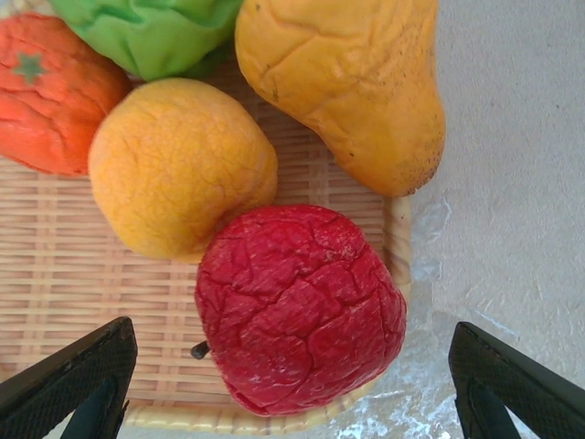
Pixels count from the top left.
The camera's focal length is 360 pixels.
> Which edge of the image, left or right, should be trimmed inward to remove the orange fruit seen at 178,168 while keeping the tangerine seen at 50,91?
Right
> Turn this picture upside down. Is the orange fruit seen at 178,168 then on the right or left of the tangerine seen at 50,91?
Left
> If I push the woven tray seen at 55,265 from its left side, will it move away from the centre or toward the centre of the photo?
Toward the centre
